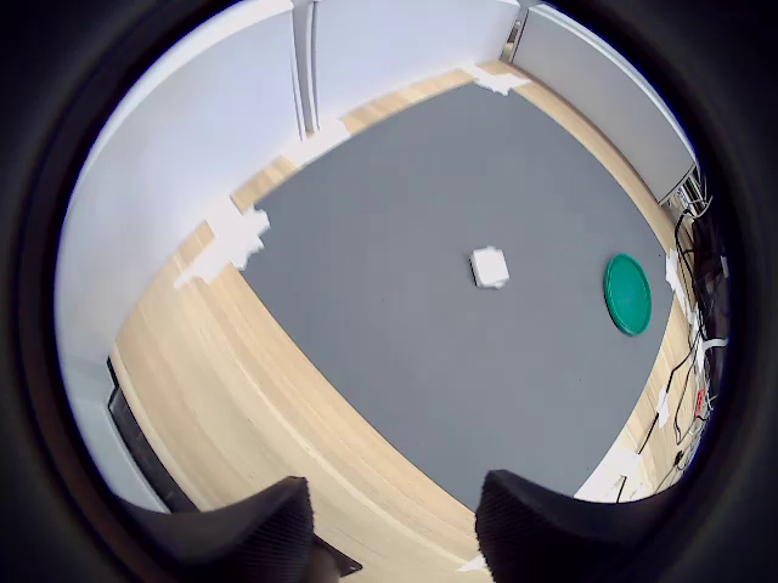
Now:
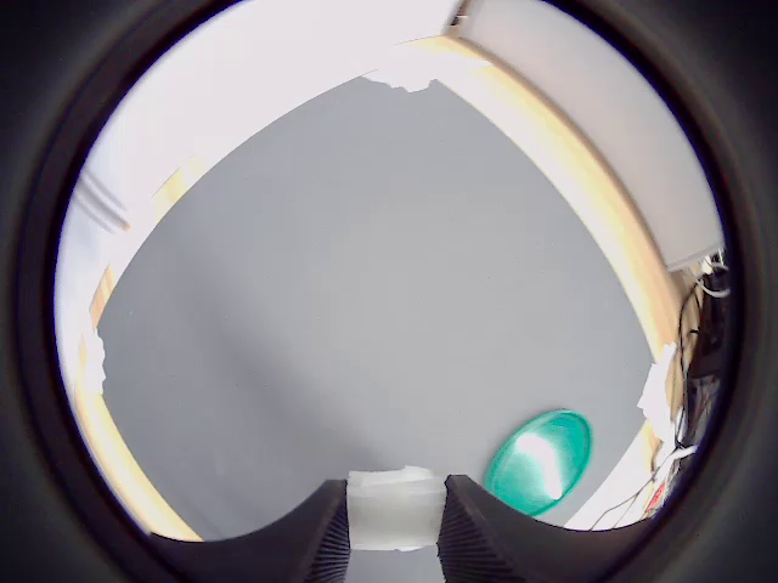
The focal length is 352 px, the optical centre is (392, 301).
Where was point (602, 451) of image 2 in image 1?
[655, 302]
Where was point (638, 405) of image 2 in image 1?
[666, 279]
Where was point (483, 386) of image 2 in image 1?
[585, 237]
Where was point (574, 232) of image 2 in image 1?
[602, 172]
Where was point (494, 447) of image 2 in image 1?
[600, 275]
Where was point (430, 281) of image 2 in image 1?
[547, 182]
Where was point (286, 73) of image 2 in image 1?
[429, 68]
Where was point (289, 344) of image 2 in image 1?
[487, 204]
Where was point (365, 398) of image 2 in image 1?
[534, 236]
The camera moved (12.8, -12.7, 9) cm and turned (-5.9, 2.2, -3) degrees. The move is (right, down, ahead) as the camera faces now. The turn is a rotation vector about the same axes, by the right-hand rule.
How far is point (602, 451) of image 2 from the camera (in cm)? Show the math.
Match in image 1: (655, 302)
Lens distortion: too large to triangulate
Depth ≈ 18.1 cm
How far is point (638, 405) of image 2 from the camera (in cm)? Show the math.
Match in image 1: (666, 279)
Lens distortion: too large to triangulate
Depth ≈ 19.0 cm
